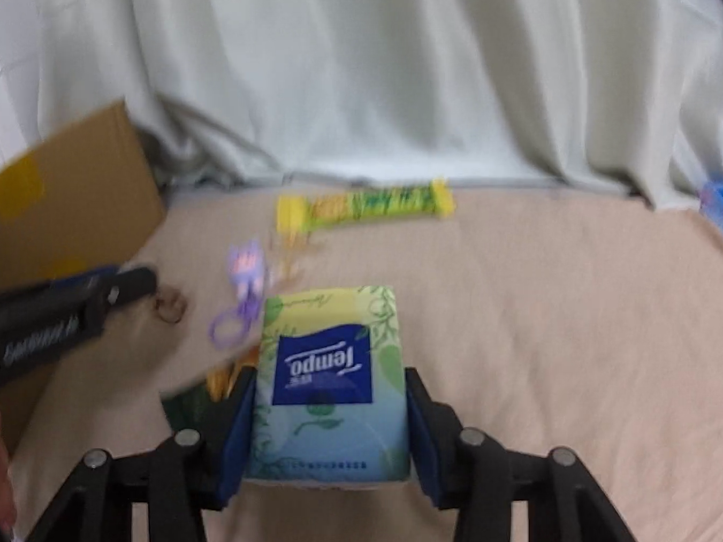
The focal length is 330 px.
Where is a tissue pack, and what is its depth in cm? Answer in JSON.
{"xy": [331, 400], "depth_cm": 9.4}
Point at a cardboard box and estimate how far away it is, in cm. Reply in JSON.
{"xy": [78, 205], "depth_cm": 22.1}
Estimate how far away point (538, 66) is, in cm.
21.5
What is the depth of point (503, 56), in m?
0.228
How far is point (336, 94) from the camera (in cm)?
31.9
